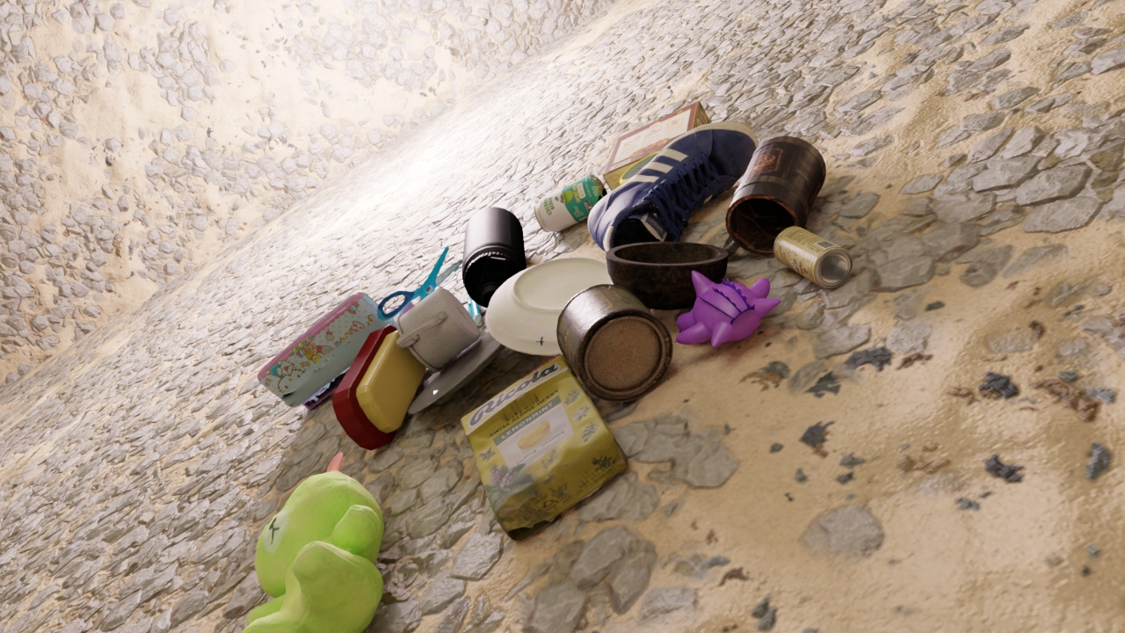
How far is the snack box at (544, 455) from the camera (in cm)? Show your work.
Endpoints: (481, 483), (598, 410)
Actual size ≈ 12.3 cm
Apparent size = √((598 - 481)² + (483 - 410)²) = 138 px
Focal length ≈ 810 px
Distance = focal length × actual size / apparent size = 810 × 12.3 / 138 = 72.2 cm
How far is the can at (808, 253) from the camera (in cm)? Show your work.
Endpoints: (777, 235), (848, 277)
Actual size ≈ 7.5 cm
Apparent size = √((848 - 777)² + (277 - 235)²) = 82 px
Distance = focal length × actual size / apparent size = 810 × 7.5 / 82 = 74.1 cm
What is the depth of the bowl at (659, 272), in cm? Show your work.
Endpoints: (607, 268), (726, 268)
Actual size ≈ 12.0 cm
Apparent size = 726 - 607 = 119 px
Distance = focal length × actual size / apparent size = 810 × 12.0 / 119 = 81.7 cm
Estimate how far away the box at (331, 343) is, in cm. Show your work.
Endpoints: (272, 392), (378, 304)
Actual size ≈ 18.6 cm
Apparent size = √((378 - 272)² + (392 - 304)²) = 138 px
Distance = focal length × actual size / apparent size = 810 × 18.6 / 138 = 109.2 cm
